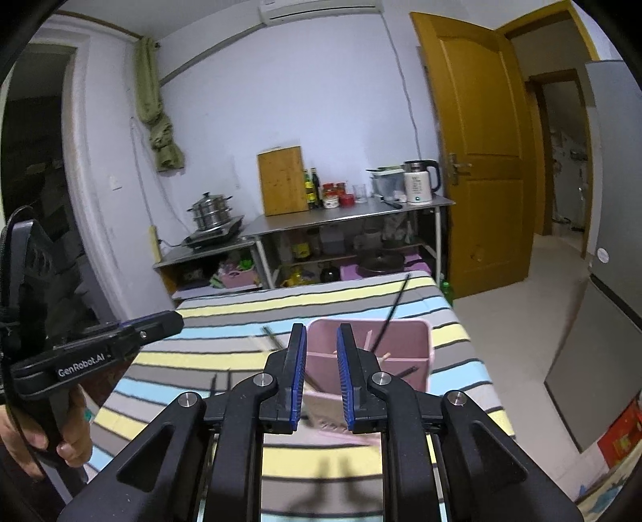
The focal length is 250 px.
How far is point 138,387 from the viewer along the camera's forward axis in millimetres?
392

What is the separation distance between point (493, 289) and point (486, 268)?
22.6cm

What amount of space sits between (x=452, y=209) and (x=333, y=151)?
847 mm

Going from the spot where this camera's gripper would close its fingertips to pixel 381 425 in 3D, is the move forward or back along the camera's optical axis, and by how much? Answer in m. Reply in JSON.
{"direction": "back", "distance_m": 0.065}

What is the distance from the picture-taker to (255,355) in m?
0.464

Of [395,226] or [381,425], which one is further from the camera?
[395,226]

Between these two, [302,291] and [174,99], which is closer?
[302,291]

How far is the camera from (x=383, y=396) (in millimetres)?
70

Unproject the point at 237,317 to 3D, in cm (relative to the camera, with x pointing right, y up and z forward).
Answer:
(-21.1, -12.4, 60.6)

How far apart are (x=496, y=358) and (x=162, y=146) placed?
2521mm

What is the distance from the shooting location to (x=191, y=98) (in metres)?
1.327

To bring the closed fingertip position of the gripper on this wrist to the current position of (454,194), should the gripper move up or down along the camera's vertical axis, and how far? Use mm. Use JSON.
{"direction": "up", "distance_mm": 471}

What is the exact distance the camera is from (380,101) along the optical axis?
135.5 cm

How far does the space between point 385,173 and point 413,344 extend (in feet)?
4.202

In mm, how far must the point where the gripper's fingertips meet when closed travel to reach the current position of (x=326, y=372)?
174

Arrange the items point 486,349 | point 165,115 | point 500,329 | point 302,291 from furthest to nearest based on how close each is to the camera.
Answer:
point 165,115, point 500,329, point 486,349, point 302,291

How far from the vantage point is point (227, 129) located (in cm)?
145.5

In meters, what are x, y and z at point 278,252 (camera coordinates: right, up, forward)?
(-0.273, 0.110, 1.642)

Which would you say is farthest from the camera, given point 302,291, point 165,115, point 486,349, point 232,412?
point 165,115

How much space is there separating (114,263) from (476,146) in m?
2.206

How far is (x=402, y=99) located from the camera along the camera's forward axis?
4.379 feet

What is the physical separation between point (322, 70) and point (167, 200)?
1.441 meters

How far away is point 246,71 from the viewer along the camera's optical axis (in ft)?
4.177

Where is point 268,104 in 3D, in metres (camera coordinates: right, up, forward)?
(-0.347, 1.123, 1.390)

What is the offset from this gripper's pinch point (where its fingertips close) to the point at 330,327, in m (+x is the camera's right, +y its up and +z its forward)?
(0.013, -0.038, 0.180)

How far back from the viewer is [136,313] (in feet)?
3.841
